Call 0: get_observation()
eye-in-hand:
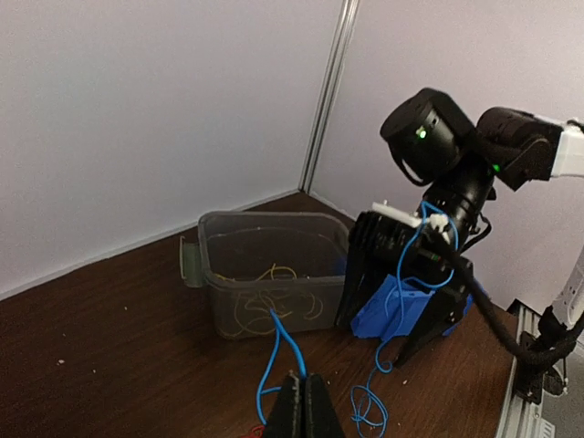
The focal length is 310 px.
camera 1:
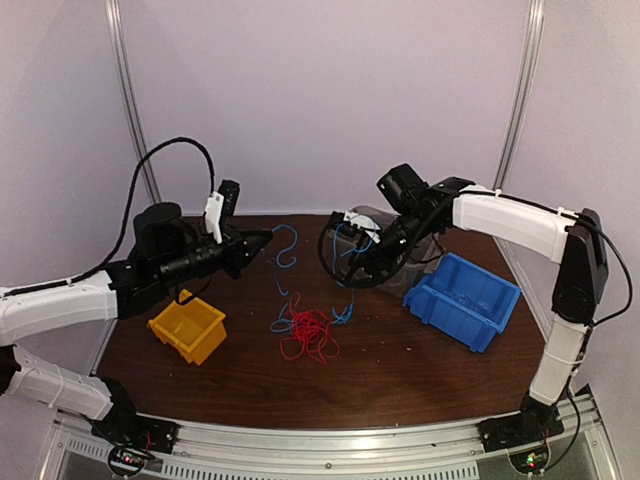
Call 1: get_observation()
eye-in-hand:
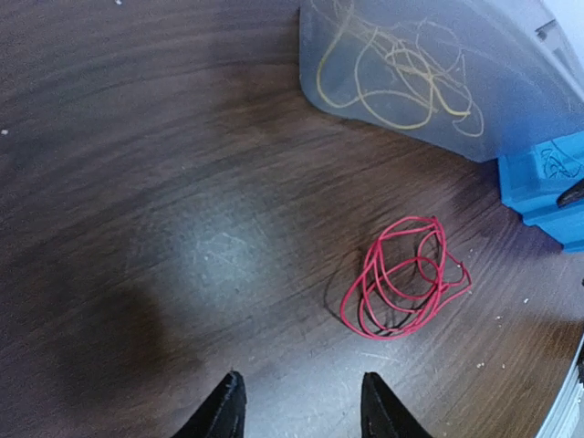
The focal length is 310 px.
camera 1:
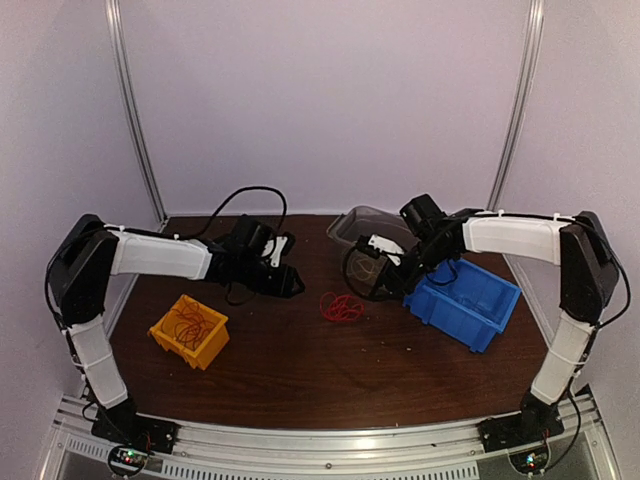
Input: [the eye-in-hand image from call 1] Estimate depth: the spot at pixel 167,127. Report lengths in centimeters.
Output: 15.6
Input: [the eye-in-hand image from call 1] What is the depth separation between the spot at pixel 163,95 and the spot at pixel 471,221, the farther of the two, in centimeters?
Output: 7.9
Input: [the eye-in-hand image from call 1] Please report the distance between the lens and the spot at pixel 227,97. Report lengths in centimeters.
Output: 17.4
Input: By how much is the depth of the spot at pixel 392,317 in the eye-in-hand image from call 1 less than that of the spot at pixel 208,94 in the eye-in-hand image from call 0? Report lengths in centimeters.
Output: 36.3
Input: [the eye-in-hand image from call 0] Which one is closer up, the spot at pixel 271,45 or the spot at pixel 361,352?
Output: spot at pixel 361,352
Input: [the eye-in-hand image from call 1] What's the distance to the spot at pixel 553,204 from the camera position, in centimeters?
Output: 23.6
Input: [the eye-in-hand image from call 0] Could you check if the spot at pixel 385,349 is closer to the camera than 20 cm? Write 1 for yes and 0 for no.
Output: 0
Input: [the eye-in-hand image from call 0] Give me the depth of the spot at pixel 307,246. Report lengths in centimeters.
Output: 54.8
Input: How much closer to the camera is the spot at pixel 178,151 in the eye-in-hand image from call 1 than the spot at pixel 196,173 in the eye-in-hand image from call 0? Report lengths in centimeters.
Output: 47.4
